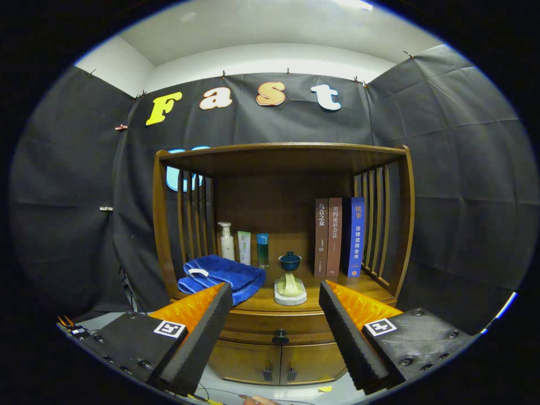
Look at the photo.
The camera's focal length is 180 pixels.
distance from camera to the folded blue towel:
399 millimeters
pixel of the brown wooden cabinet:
[280, 237]
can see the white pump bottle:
Yes
